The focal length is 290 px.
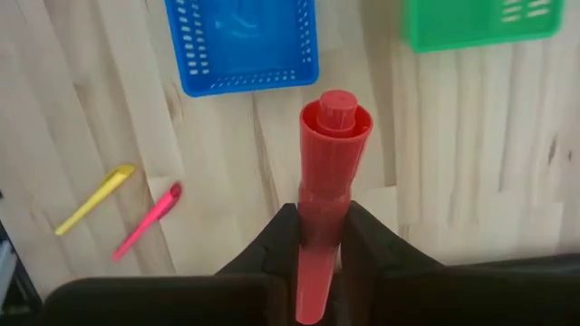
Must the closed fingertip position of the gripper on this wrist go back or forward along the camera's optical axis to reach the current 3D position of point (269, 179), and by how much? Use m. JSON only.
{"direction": "forward", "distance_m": 0.221}

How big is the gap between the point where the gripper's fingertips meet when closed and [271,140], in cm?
21.3

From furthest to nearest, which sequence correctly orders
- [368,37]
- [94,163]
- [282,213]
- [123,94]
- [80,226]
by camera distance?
[80,226], [94,163], [123,94], [368,37], [282,213]

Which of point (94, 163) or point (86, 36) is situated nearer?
point (86, 36)

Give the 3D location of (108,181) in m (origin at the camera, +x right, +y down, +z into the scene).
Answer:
(-0.201, 0.019, 0.328)

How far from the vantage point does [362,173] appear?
0.33 metres

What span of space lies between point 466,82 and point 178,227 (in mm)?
354

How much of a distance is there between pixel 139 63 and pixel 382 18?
0.802 feet

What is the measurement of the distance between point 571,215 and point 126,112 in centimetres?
51.4

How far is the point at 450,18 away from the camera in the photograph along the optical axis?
0.907ft

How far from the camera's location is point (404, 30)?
0.28m

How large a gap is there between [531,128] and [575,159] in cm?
6.6

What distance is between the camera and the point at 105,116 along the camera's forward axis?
1.028ft

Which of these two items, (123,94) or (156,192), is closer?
(123,94)

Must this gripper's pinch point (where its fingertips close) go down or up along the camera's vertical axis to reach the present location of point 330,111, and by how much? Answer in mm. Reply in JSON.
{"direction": "up", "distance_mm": 32}

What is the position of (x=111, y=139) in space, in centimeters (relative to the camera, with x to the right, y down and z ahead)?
(-19.2, -2.9, 32.1)

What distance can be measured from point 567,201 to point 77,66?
55.4cm

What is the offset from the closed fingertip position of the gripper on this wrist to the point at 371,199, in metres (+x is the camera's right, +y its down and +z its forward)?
(0.086, 0.021, 0.229)

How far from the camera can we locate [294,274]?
0.231ft

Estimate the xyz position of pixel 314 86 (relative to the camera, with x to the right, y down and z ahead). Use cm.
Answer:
(2.8, -8.0, 29.7)

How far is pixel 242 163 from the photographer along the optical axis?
32.5cm

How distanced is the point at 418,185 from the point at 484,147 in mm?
78

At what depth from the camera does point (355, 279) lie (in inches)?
2.98

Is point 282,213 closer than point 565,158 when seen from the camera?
Yes

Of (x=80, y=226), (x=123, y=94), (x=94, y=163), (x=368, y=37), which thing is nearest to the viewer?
(x=368, y=37)

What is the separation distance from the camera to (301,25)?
0.26 m

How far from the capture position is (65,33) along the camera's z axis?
288mm
